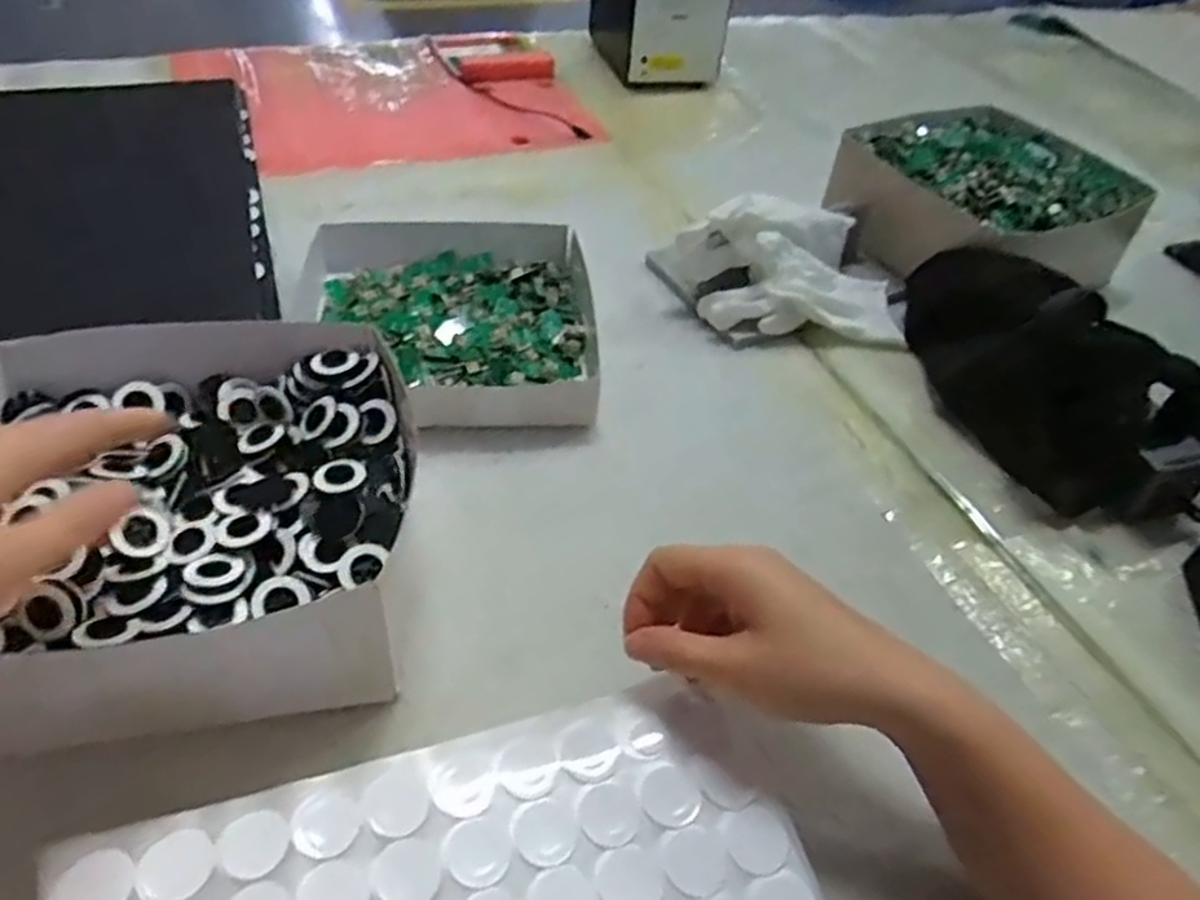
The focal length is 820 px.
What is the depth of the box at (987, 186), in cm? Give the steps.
Opposite edges: (827, 184), (1154, 200)
True size ≈ 30.9 cm
Apparent size = √((1154 − 827)² + (200 − 184)²) = 327 px
Distance from the camera = focal length × true size ÷ apparent size = 820 × 30.9 ÷ 327 = 77.5 cm
